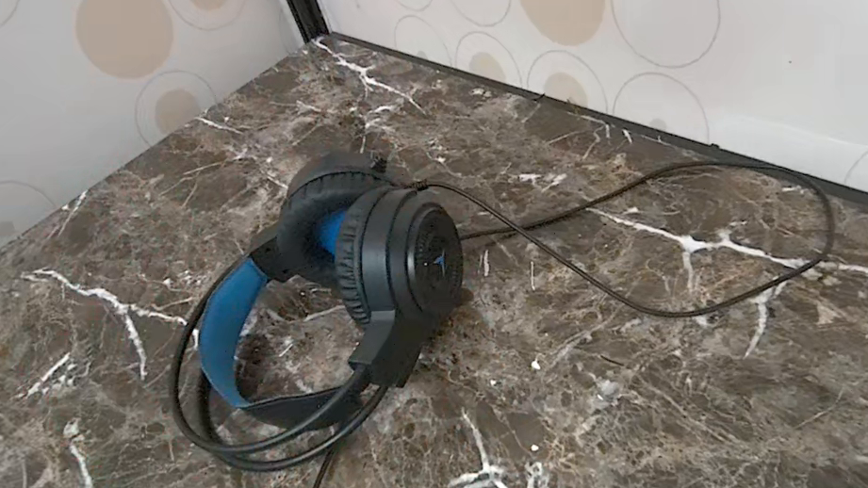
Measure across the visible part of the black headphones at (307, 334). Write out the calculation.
True size ~ 22.1 cm
Edges: (219, 453), (418, 186)
Size in pixels = sqrt((418 - 219)**2 + (453 - 186)**2) = 333 px
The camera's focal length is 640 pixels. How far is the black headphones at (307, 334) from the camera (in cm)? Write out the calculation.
Depth = focal length * true size / size in pixels = 640 * 22.1 / 333 = 42.5 cm
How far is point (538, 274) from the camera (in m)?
0.490
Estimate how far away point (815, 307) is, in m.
0.423
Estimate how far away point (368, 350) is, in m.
0.398
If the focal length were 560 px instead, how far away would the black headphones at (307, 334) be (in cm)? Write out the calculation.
Depth = focal length * true size / size in pixels = 560 * 22.1 / 333 = 37.2 cm
